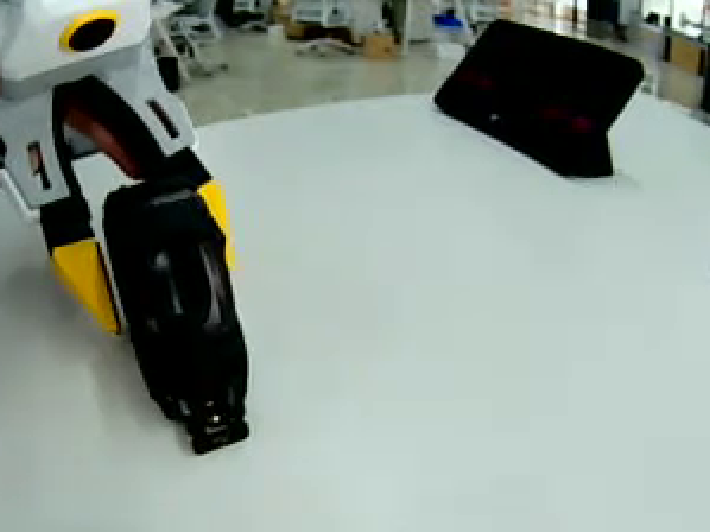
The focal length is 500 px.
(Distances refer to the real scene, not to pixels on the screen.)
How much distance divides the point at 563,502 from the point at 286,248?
0.226m

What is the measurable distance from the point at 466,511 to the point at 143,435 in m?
0.139

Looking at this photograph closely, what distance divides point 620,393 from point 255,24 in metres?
5.403

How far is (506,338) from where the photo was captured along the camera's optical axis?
0.249 metres

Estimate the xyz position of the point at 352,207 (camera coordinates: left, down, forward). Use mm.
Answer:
(1, -43, 373)

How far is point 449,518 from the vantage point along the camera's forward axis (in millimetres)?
165

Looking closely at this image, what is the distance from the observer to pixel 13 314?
10.35 inches

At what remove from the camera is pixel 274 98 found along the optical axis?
315.1 centimetres

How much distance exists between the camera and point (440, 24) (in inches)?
175.08

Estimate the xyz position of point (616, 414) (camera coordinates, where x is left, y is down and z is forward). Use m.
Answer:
(-0.126, 0.063, 0.207)

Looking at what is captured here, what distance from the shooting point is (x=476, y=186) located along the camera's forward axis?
40.8 centimetres

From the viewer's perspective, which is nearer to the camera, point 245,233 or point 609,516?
point 609,516

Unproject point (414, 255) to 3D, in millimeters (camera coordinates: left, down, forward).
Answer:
(-38, -7, 316)

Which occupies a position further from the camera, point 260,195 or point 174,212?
point 260,195

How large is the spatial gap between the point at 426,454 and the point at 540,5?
232.51 inches

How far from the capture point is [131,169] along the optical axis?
26.2 cm

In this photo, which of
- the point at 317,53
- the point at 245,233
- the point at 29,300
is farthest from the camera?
the point at 317,53

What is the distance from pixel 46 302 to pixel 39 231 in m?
0.116

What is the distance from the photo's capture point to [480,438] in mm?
198

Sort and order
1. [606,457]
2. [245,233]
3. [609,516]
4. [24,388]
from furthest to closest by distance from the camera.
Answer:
[245,233]
[24,388]
[606,457]
[609,516]

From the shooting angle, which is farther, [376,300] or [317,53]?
[317,53]

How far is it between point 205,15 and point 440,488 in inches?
219.81

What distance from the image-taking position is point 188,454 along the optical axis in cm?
18.8
